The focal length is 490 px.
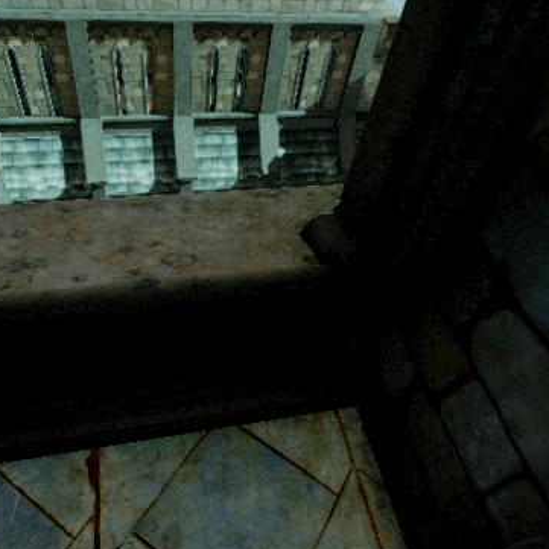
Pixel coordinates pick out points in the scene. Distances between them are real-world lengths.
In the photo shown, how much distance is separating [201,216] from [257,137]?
57.2ft

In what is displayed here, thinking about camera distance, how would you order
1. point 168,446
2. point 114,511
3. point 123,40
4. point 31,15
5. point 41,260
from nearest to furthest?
point 41,260
point 114,511
point 168,446
point 31,15
point 123,40

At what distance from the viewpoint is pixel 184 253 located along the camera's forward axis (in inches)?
76.0

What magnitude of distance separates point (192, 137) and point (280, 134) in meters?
3.59

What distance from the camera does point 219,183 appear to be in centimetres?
1876

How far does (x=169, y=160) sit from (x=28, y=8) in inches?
256

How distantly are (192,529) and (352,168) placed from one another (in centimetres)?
167

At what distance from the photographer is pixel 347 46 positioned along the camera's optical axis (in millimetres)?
17090

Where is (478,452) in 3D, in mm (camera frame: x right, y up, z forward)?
(670, -588, 1676)

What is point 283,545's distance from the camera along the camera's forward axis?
215cm

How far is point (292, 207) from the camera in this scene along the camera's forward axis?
2.26 metres

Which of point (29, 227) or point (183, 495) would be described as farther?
point (183, 495)

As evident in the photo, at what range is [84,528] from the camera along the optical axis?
2.06 m

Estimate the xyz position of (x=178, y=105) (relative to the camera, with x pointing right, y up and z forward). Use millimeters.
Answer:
(-3456, 6019, 16956)

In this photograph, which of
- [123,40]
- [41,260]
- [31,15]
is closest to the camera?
[41,260]

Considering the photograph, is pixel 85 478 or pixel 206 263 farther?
pixel 85 478

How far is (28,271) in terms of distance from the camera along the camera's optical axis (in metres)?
1.75

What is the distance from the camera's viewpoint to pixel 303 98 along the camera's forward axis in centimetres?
1830

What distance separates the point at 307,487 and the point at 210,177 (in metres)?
17.2

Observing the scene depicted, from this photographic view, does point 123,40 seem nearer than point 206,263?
No

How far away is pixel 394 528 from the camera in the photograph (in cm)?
227

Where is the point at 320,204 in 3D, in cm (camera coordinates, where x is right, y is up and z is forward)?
(21, 33, 230)

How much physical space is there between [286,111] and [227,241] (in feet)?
57.7
